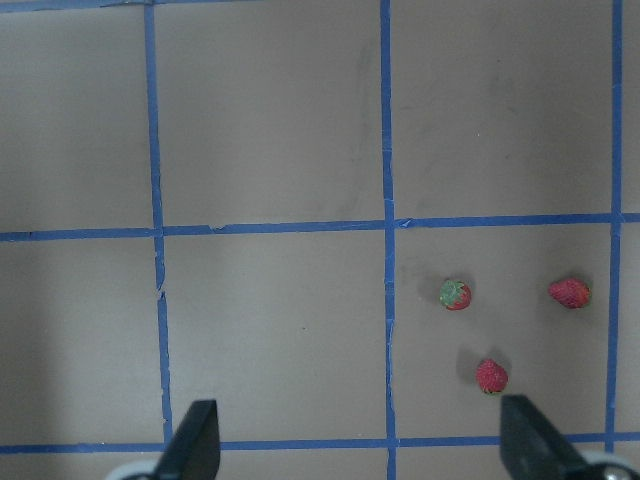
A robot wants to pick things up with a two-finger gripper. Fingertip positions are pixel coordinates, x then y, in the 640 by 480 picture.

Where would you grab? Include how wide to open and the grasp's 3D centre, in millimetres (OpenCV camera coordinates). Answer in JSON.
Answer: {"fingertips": [[556, 314], [575, 268]], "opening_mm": 51, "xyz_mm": [253, 51, 479]}

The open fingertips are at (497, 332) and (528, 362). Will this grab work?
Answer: No

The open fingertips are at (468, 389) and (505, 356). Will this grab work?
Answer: Yes

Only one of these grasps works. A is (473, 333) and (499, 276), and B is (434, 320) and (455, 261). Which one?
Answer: B

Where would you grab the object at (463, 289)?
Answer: [[437, 313], [467, 273]]

